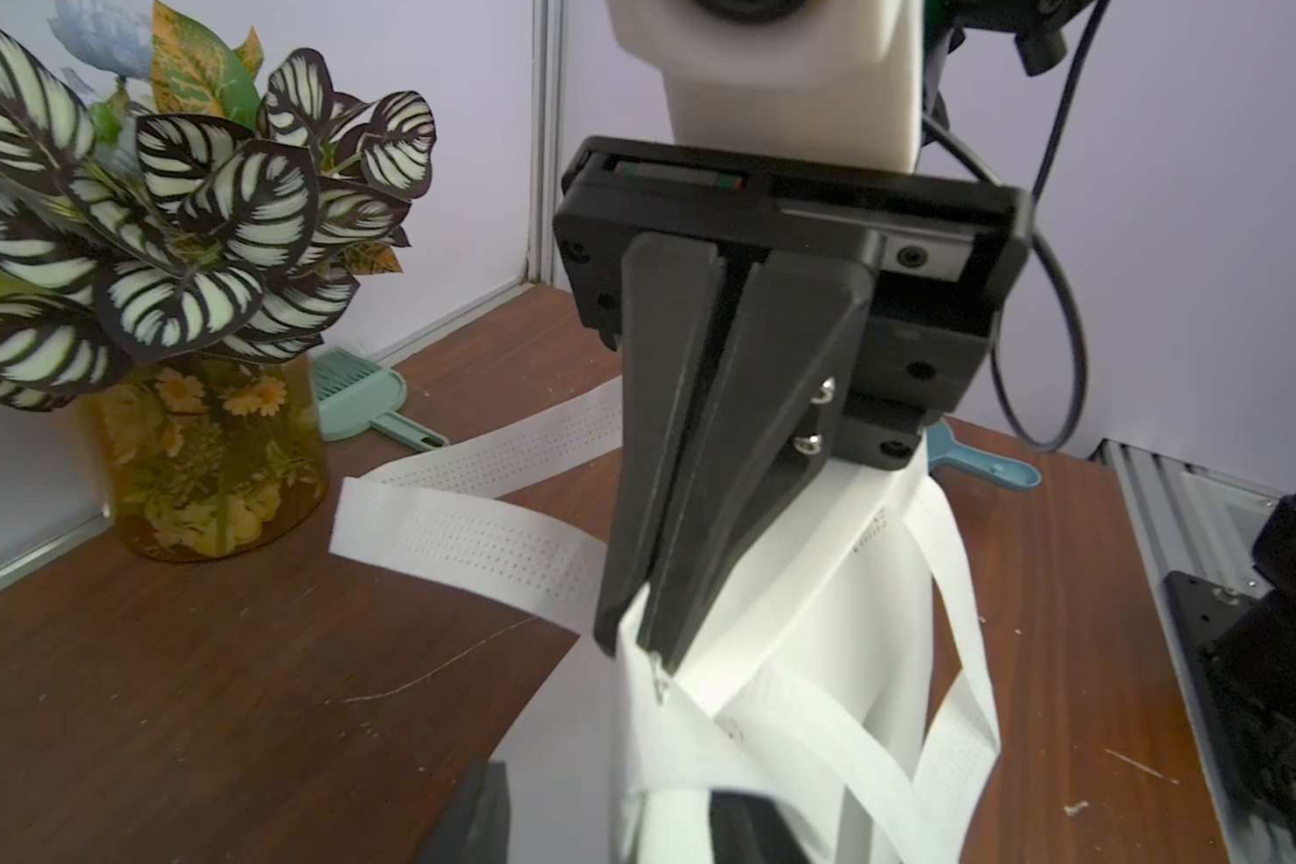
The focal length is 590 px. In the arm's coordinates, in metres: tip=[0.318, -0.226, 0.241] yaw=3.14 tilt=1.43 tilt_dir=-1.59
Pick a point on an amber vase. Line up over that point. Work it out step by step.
Amber vase: pixel (204, 429)
Where the gripper would land: (611, 774)
Gap right in the image ≈ -0.238 m
Gap up in the image ≈ 0.249 m
Image right, in the arm's axes = (cos(yaw), sin(yaw)) = (cos(3.14), sin(3.14)) = (-1.000, 0.002)
Image up, in the arm's axes = (-sin(yaw), cos(yaw)) = (-0.002, -1.000)
Move = gap right * image right + gap up * image up = -0.238 * (-1.000, 0.002) + 0.249 * (-0.002, -1.000) = (0.238, -0.249) m
New position = tip + move = (0.318, -0.226) + (0.238, -0.249) = (0.556, -0.475) m
Distance to move = sqrt(0.238^2 + (-0.249)^2) = 0.344 m
Lined up already (within 0.02 m)? 0.344 >= 0.02, so no
